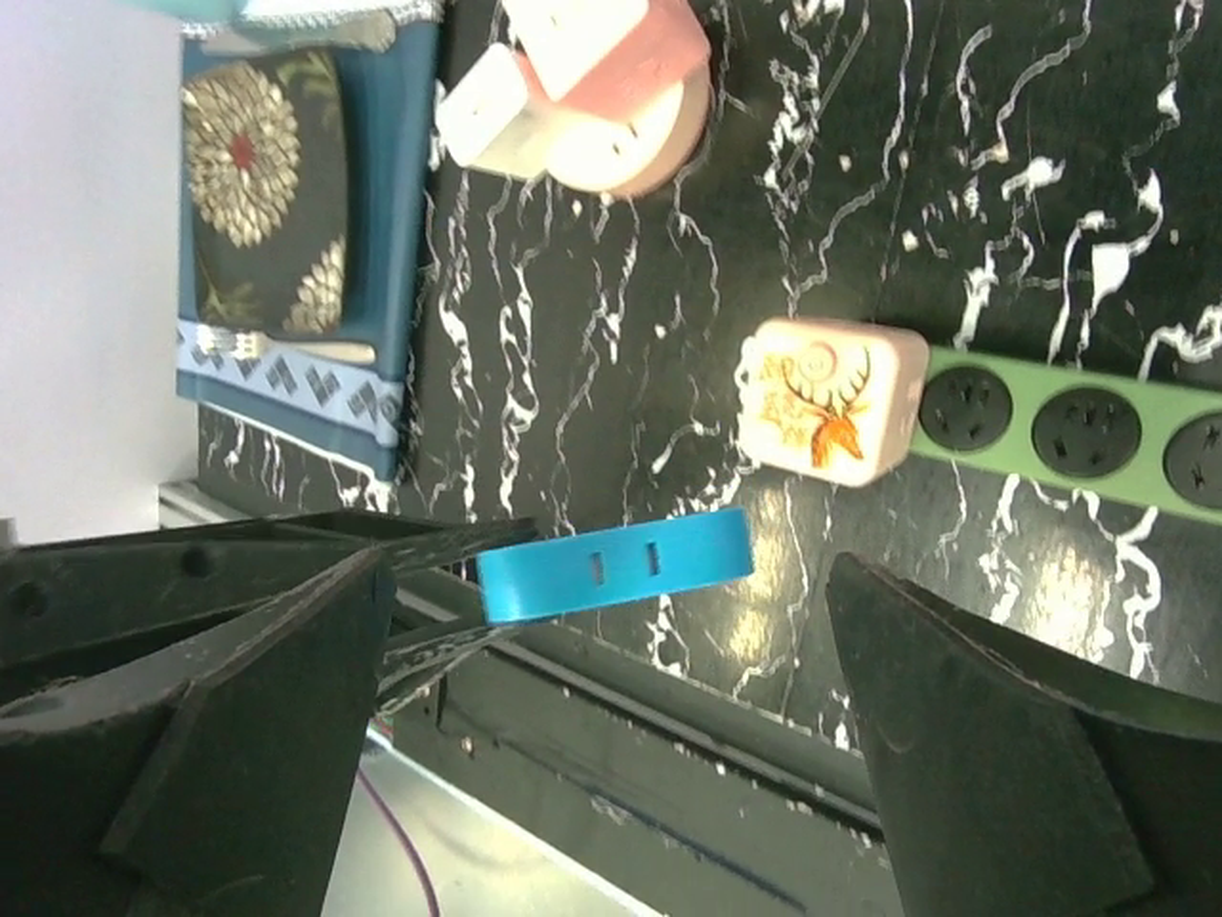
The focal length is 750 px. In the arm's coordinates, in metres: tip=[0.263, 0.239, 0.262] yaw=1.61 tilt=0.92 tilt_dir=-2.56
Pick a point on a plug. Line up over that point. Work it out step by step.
Plug: pixel (611, 562)
Spot straight below the gripper: (659, 545)
Gap right in the picture ~ -0.008 m
Gap up in the picture ~ -0.004 m
Picture right, in the arm's axes = (cos(yaw), sin(yaw)) = (cos(1.61), sin(1.61)) = (-0.039, 0.999)
Picture up, in the arm's axes = (-sin(yaw), cos(yaw)) = (-0.999, -0.039)
Move = gap right * picture right + gap up * picture up = -0.008 * (-0.039, 0.999) + (-0.004) * (-0.999, -0.039) = (0.004, -0.008) m
New position = tip + move = (0.263, 0.239) + (0.004, -0.008) = (0.267, 0.231) m
Distance to move = sqrt(0.004**2 + (-0.008)**2) = 0.009 m
Lined up before moving (within 0.02 m)? 0.009 < 0.02, so yes
